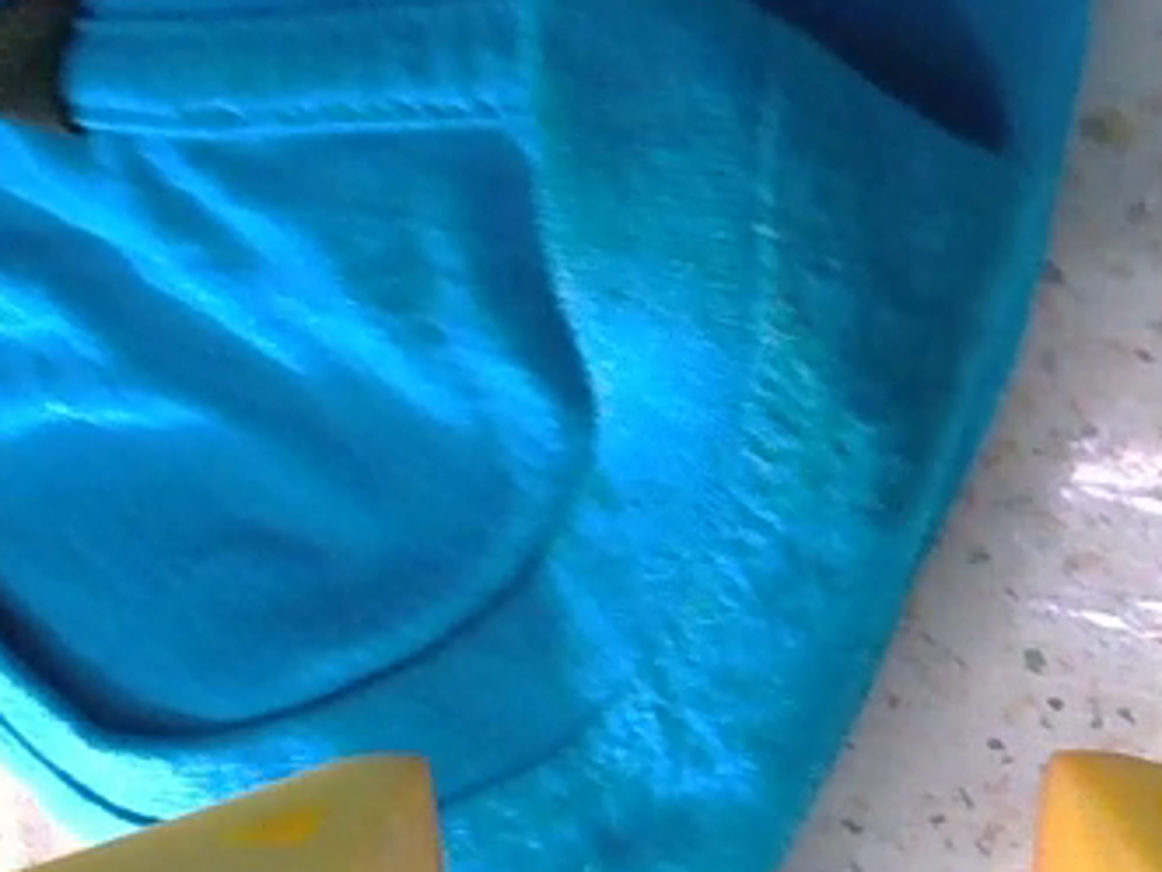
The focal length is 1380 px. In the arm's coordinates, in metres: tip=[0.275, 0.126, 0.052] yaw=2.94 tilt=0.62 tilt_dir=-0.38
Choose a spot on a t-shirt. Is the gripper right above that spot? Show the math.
T-shirt: at (292, 271)
Spot straight below the gripper: (901, 657)
Offset right in the picture: about -0.062 m
Offset up in the picture: about 0.023 m
Picture right, in the arm's axes = (cos(yaw), sin(yaw)) = (cos(2.94), sin(2.94)) = (-0.980, 0.200)
Picture up, in the arm's axes = (-sin(yaw), cos(yaw)) = (-0.200, -0.980)
Move = offset right * picture right + offset up * picture up = -0.062 * (-0.980, 0.200) + 0.023 * (-0.200, -0.980) = (0.056, -0.035) m
Target = tip + move = (0.275, 0.126) + (0.056, -0.035) = (0.331, 0.091) m
Length of the move = sqrt(0.056^2 + (-0.035)^2) = 0.066 m
Lined up (within 0.02 m)? 0.066 >= 0.02, so no
